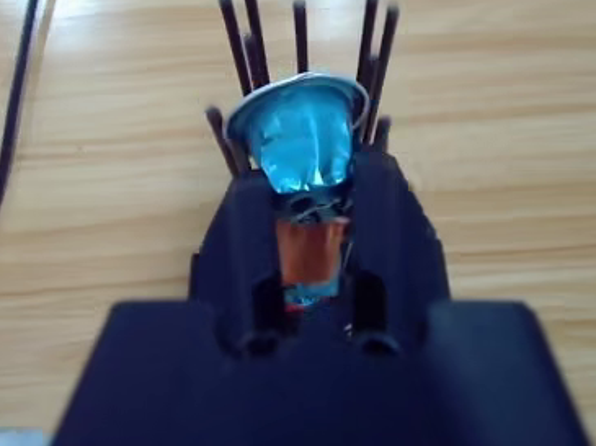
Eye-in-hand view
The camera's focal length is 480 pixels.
hey which is further back, pixel [557, 342] or pixel [578, 90]
A: pixel [557, 342]
B: pixel [578, 90]
Answer: B
Work out how far pixel [443, 103] is from the camera's viewpoint.
A: 340 mm
B: 700 mm
C: 1441 mm
D: 165 mm
Answer: A
If I drew a straight line from pixel [147, 244] to pixel [557, 342], how long would it be?
A: 829 mm
B: 261 mm
C: 465 mm
Answer: B
